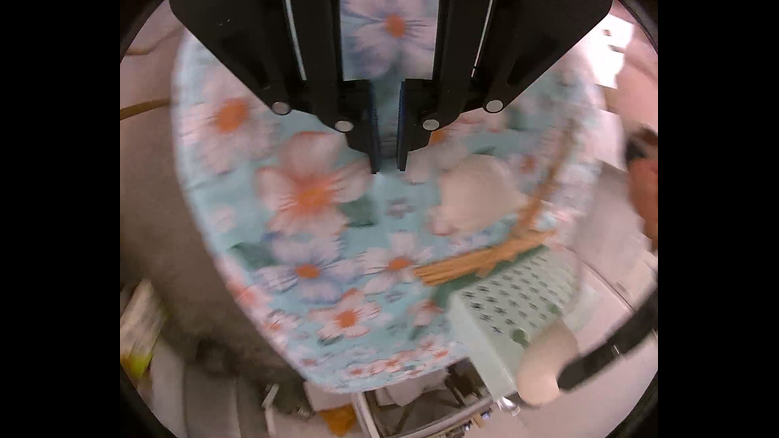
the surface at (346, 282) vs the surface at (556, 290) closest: the surface at (346, 282)
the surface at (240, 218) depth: 9.7 cm
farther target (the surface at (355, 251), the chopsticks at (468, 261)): the chopsticks at (468, 261)
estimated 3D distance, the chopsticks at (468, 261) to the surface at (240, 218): 19.5 cm
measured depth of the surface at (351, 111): 7.1 cm
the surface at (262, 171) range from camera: 9.2 cm
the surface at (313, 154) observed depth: 9.8 cm
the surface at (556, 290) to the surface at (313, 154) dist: 26.9 cm
